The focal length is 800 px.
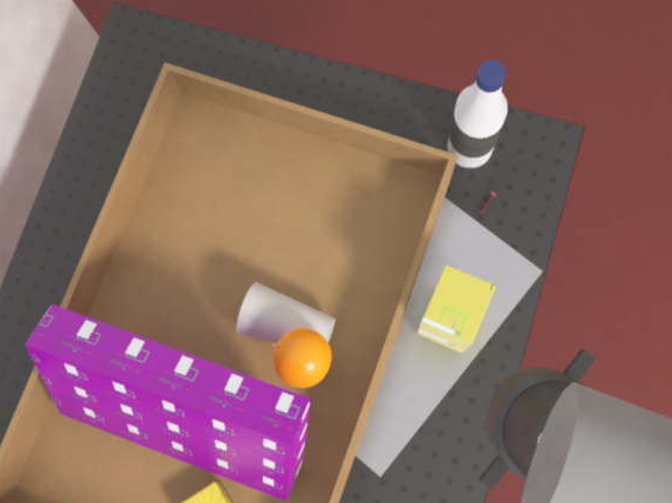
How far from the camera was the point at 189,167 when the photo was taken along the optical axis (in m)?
1.091

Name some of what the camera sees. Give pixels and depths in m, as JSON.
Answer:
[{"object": "bottle", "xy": [479, 116], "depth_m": 0.914}, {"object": "box", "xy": [172, 401], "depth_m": 0.839}, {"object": "cup", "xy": [277, 315], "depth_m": 0.976}]

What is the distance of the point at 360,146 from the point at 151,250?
313 mm

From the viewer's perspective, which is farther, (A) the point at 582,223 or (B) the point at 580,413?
(A) the point at 582,223

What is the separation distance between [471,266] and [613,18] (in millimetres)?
1103

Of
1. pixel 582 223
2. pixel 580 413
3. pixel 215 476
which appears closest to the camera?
pixel 580 413

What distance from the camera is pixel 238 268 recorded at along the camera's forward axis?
105.7 cm

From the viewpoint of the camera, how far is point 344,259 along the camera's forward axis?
3.447ft

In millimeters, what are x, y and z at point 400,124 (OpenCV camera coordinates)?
(87, -173, 1088)

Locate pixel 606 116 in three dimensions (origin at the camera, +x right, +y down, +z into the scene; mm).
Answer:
(613, -307, 1815)

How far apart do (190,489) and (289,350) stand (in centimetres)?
24.1

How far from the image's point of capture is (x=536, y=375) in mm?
562

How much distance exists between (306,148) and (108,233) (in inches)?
11.19

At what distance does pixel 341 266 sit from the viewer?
1049mm

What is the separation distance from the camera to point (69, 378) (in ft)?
2.928

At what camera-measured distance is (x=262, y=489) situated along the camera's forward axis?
965 mm

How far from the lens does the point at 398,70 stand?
1.870 m

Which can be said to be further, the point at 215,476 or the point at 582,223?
the point at 582,223
